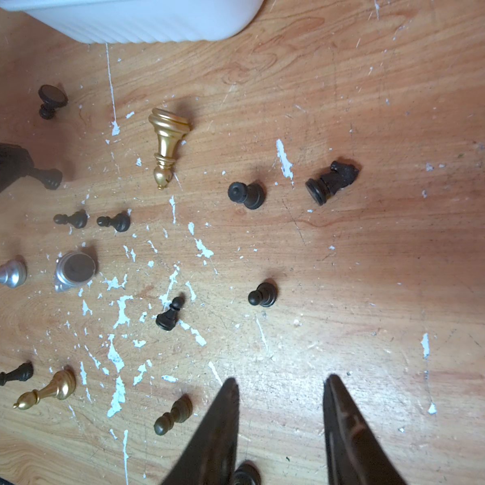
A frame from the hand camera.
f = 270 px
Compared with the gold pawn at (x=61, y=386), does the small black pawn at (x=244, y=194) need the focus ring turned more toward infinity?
no

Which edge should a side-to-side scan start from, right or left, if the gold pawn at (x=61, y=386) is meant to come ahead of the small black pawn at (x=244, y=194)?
left

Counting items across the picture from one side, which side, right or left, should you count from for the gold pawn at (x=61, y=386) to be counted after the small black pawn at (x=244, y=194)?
right

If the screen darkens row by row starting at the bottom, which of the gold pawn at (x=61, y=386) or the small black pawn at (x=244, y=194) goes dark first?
the gold pawn

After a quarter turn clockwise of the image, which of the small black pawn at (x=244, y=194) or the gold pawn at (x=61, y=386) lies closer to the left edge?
the gold pawn

